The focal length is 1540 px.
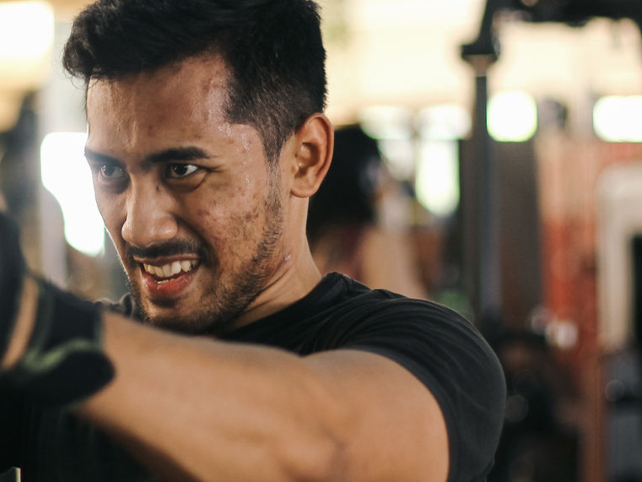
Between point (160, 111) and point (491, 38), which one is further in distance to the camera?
point (491, 38)

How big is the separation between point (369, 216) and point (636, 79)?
11.2 m

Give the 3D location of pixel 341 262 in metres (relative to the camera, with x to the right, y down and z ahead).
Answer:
(0.04, 0.05, 3.43)

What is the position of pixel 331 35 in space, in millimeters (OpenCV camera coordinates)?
(68, -1310, 9821)

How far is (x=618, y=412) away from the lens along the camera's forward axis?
6.52 metres

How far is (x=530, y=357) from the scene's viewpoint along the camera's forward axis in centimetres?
586

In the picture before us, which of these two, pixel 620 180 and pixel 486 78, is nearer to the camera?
pixel 486 78

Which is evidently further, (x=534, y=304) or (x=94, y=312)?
(x=534, y=304)

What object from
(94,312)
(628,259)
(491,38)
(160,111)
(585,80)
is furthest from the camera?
(585,80)

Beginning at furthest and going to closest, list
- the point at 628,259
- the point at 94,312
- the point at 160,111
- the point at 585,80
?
the point at 585,80, the point at 628,259, the point at 160,111, the point at 94,312

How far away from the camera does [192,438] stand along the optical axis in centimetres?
82

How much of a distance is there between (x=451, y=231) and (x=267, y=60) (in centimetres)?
687

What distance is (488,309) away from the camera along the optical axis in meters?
4.01

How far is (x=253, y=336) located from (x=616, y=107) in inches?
532

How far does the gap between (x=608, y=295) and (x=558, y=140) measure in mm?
1786

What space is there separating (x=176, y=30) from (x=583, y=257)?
6522 millimetres

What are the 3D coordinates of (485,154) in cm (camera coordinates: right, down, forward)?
(41, -22, 392)

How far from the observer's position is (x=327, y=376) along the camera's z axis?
0.92m

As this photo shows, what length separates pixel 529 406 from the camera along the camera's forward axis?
4.97 metres

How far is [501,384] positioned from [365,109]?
13436 millimetres

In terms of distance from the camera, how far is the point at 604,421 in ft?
21.1

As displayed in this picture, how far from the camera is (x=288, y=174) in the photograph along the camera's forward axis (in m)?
1.17

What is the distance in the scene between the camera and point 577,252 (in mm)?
7579
